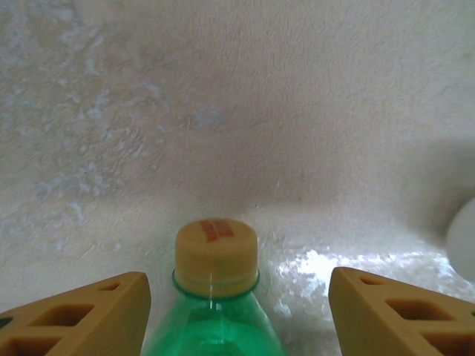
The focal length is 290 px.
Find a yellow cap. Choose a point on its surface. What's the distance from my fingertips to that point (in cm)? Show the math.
Where the fingertips would meet: at (236, 281), depth ≈ 9.4 cm
Yellow cap: at (217, 248), depth ≈ 9.4 cm
Forward = object depth - fingertip depth = 9.4 - 9.4 = 0.0 cm
Right of the fingertips ≈ -0.6 cm
Down from the fingertips ≈ -1.1 cm
Straight-line distance = √(forward² + right² + down²) = √(0.0² + (-0.6)² + (-1.1)²) = 1.3 cm
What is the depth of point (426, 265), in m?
0.13
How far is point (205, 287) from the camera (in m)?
0.10
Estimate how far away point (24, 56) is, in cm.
12.9
